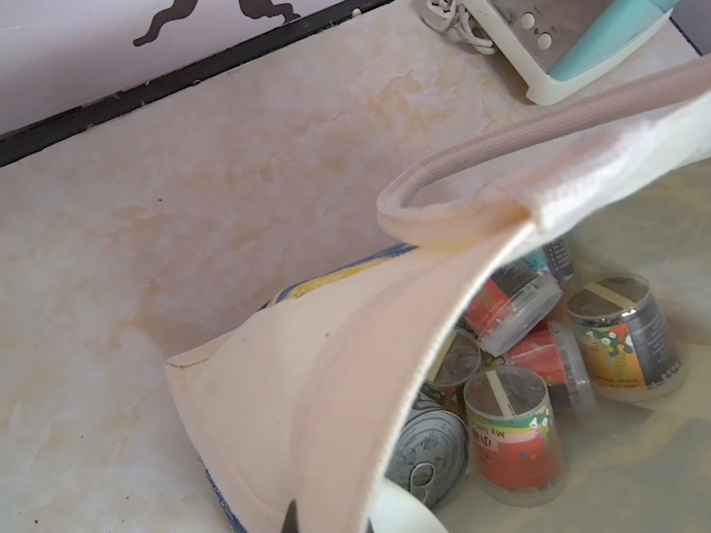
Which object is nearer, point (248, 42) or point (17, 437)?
point (17, 437)

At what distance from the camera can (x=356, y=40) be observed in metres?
0.497

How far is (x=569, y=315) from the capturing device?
0.318 m

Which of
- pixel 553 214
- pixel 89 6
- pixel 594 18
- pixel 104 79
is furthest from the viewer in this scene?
pixel 594 18

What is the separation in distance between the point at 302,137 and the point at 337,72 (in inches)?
3.59

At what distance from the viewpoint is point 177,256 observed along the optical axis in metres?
0.367

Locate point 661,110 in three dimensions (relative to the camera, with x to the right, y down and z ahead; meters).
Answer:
(0.058, -0.028, 0.088)

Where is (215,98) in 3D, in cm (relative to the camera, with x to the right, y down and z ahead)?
(-14.6, -16.1, 42.6)

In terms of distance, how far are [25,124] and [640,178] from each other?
480 mm

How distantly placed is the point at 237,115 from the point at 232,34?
10.3 cm

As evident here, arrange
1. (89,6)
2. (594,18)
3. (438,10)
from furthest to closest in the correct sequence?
(438,10)
(594,18)
(89,6)

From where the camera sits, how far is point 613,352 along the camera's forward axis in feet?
0.964

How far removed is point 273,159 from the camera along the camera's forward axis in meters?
0.423

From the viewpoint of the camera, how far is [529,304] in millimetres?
319

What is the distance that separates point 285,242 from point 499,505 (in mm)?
263

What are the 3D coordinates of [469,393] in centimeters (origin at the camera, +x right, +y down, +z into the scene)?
(7.7, 8.2, 29.2)

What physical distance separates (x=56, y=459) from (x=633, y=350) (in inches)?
16.43

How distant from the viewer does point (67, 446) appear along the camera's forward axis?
299 mm

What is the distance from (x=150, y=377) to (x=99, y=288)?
0.085 m

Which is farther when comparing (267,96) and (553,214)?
(267,96)

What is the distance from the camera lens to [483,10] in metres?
0.511

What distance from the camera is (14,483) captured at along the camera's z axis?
28.2 cm

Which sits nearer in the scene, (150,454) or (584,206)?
(584,206)
